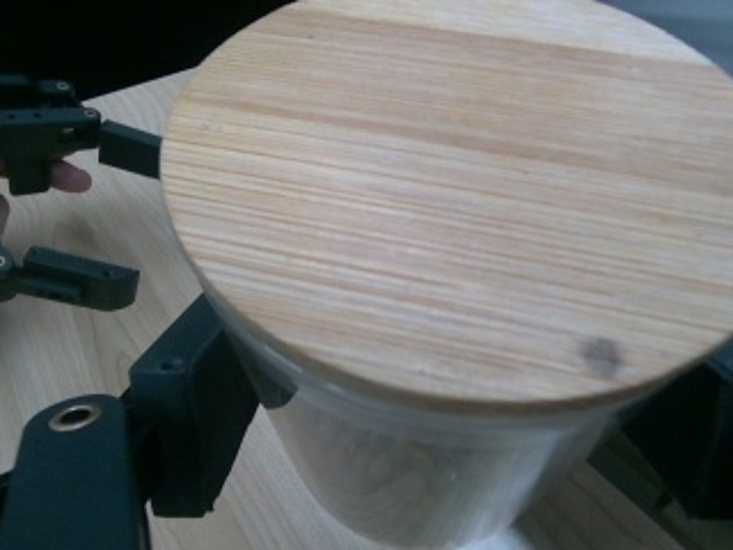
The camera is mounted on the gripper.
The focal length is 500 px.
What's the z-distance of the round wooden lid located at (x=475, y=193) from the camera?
About 5.5 centimetres.
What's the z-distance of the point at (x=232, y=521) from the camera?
About 19.2 centimetres.
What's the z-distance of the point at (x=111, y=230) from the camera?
About 30.9 centimetres.
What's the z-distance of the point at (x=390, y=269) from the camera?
About 5.0 centimetres.
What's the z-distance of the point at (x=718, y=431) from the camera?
About 6.6 centimetres.
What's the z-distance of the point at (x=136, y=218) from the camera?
About 31.6 centimetres.
